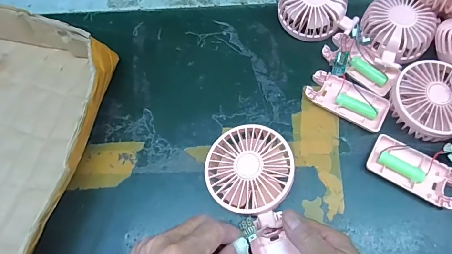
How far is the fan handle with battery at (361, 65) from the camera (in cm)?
40.1
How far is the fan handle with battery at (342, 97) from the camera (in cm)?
38.6
